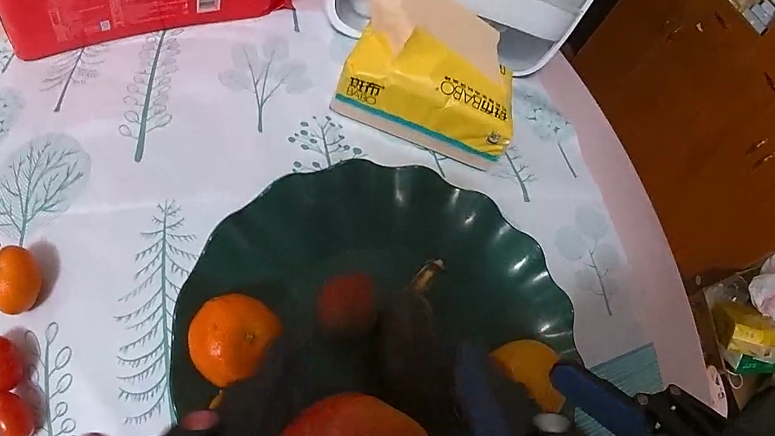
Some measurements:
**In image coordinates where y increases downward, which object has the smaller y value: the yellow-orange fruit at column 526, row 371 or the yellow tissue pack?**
the yellow tissue pack

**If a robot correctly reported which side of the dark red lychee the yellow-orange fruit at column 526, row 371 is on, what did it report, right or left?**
right

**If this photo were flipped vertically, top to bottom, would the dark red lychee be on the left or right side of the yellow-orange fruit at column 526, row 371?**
left

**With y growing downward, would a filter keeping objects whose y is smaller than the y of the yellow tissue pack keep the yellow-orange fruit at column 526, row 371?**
no

